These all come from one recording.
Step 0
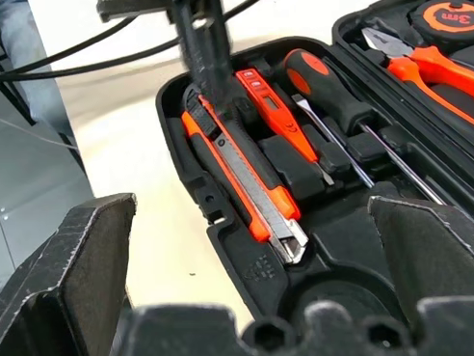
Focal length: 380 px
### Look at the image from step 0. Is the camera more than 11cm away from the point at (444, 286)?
no

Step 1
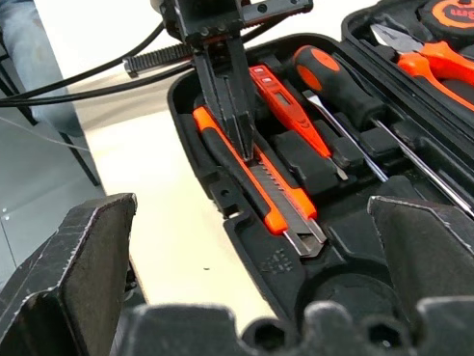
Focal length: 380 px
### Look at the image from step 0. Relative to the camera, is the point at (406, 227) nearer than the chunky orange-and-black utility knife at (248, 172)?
yes

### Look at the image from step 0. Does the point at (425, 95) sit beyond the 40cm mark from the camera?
no

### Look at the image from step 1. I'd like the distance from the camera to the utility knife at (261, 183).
22.6cm

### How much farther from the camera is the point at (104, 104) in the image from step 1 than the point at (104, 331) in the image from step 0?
25.7cm

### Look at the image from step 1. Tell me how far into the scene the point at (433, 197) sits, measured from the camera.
21.6cm

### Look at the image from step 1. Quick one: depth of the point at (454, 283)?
6.7cm

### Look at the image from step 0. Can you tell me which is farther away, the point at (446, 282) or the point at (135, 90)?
the point at (135, 90)

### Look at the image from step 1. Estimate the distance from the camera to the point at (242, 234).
20.2cm

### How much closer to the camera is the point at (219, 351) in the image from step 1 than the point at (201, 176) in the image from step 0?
18.2cm

